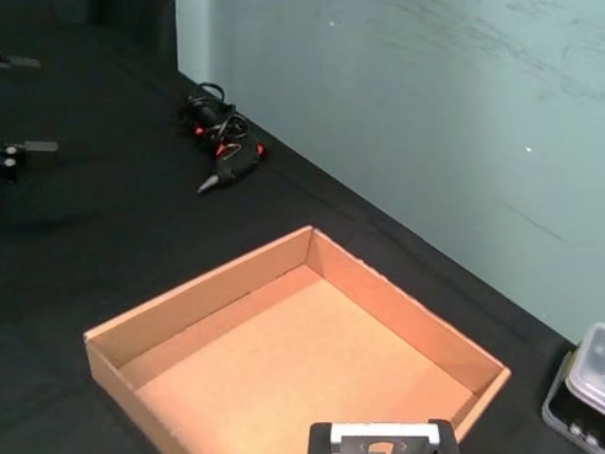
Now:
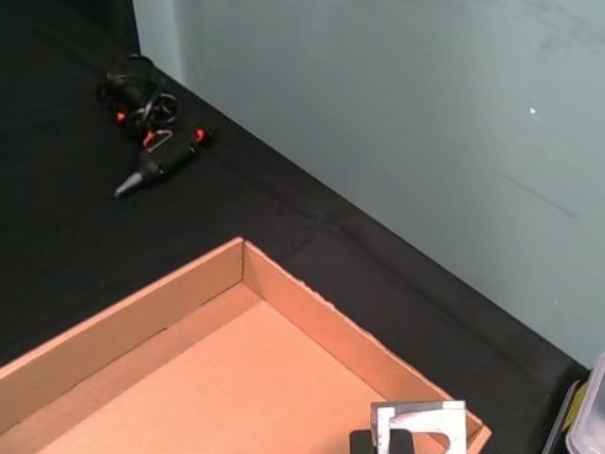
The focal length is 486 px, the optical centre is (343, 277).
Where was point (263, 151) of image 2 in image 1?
[309, 167]
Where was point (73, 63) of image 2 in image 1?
[145, 87]
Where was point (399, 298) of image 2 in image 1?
[427, 284]
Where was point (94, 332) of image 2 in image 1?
[208, 284]
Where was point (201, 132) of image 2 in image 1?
[260, 147]
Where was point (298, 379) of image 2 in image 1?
[355, 336]
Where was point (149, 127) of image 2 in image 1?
[221, 141]
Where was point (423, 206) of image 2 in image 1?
[429, 228]
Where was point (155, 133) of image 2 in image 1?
[226, 146]
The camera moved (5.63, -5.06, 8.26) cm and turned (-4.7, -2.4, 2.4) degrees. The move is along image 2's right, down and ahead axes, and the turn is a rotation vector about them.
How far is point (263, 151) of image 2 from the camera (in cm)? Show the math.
In image 1: (309, 167)
Lens distortion: small
Without the rotation = (309, 167) rotated by (4.7, 2.4, -2.4) degrees = (323, 126)
Disparity in x = 323 − 263 = 60 px
Pixels from centre = 323 − 343 = -20 px
Depth = (focal length × move right − pixels from centre × move ahead) ÷ disparity = (486 × 5.63 − (-20) × 8.26) ÷ 60 = (2736.18 − (-165.2)) ÷ 60 = 2901.38 ÷ 60 = 48.4 cm
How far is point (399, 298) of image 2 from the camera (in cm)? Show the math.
In image 1: (427, 284)
Lens distortion: small
Without the rotation = (427, 284) rotated by (4.7, 2.4, -2.4) degrees = (448, 240)
Disparity in y = 240 − 298 = -58 px
Pixels from centre = 240 − 277 = -37 px
Depth = (focal length × move down − pixels from centre × move ahead) ÷ disparity = (486 × (-5.06) − (-37) × 8.26) ÷ (-58) = (-2459.16 − (-305.62)) ÷ (-58) = -2153.54 ÷ (-58) = 37.1 cm
